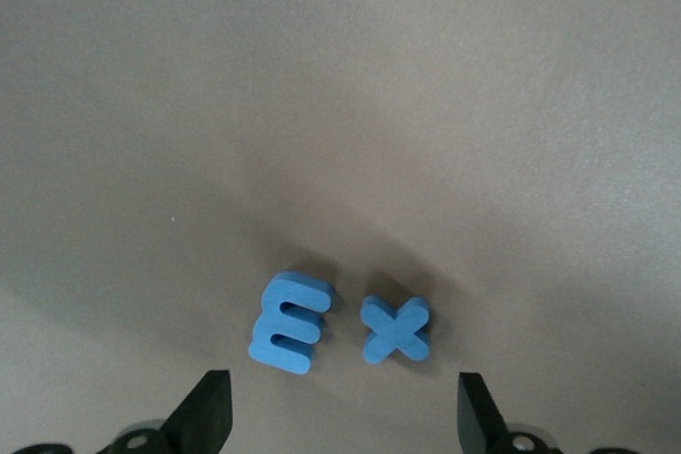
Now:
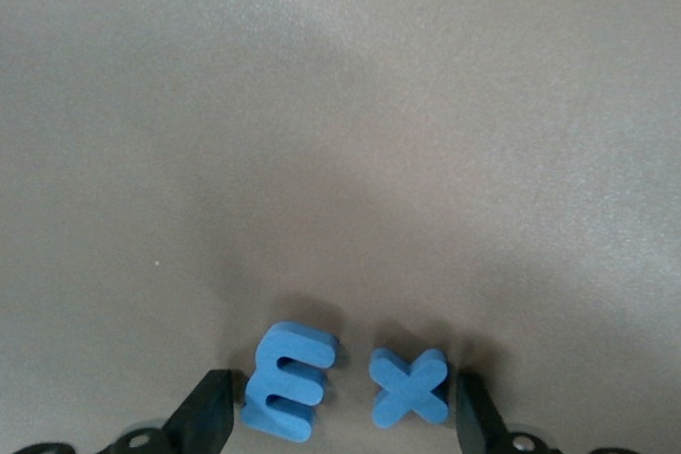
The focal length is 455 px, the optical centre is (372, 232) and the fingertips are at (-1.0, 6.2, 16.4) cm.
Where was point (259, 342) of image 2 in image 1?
[264, 289]
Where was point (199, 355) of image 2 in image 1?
[211, 301]
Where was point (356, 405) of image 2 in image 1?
[350, 343]
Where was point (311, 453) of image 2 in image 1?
[310, 384]
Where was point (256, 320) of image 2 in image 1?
[262, 269]
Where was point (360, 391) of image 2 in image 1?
[353, 332]
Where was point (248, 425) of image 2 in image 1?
[256, 359]
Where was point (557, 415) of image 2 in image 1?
[524, 357]
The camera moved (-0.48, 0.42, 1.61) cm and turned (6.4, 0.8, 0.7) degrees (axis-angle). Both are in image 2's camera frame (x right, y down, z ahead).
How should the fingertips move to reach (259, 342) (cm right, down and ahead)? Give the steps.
Same point in image 1: (264, 289)
Lens distortion: small
Corrected for the turn = (264, 289) rotated by (-6.4, -0.8, -0.7) degrees = (256, 343)
Disparity in x = 256 - 259 = -3 px, too small to triangulate
Depth ≈ 14.6 cm
Right of the camera = (x - centre x) · depth / focal length = (259 - 372) · 14.6 / 455 = -3.6 cm
Down from the camera = (y - centre y) · depth / focal length = (342 - 232) · 14.6 / 455 = 3.5 cm
From the fingertips = (right, down, depth) - fingertips = (-3.6, 3.5, 14.6) - (-1.0, 6.2, 16.4) = (-2.6, -2.7, -1.8) cm
Between the fingers? no
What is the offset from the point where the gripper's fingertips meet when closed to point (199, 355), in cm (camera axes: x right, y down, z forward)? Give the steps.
Same point in image 1: (211, 301)
Lens distortion: small
Corrected for the turn = (211, 301) rotated by (-6.4, -0.8, -0.7) degrees = (201, 357)
Disparity in x = 201 - 199 = 2 px, too small to triangulate
Depth ≈ 14.8 cm
Right of the camera = (x - centre x) · depth / focal length = (199 - 372) · 14.8 / 455 = -5.6 cm
Down from the camera = (y - centre y) · depth / focal length = (355 - 232) · 14.8 / 455 = 4.0 cm
From the fingertips = (right, down, depth) - fingertips = (-5.6, 4.0, 14.8) - (-1.0, 6.2, 16.4) = (-4.6, -2.2, -1.6) cm
Between the fingers? no
